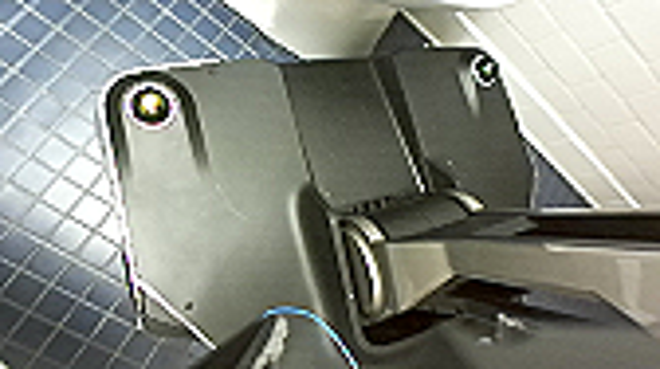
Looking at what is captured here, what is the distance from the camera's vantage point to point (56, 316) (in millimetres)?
587

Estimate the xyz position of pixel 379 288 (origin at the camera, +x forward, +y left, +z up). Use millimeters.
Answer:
(374, -57, -101)

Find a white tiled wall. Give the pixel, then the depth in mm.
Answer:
[595,92], 836 mm

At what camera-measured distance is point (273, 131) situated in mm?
467

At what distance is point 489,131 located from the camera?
0.596 m

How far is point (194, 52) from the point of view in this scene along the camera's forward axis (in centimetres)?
71.2

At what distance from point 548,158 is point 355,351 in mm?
970

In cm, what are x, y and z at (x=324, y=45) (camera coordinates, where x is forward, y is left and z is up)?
(75.9, 0.3, 32.2)

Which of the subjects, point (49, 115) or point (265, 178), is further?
point (49, 115)

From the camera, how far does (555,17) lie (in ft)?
2.447

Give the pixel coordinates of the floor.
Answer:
[60,221]

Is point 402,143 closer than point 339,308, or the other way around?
point 339,308

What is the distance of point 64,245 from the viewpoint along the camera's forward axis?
23.68 inches

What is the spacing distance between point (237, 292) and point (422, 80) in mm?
428

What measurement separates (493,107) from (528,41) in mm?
354

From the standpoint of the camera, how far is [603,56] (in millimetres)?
757

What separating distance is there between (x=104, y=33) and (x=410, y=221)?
0.661 meters

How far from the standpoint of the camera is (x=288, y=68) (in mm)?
552

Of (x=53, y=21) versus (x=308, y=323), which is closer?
(x=308, y=323)
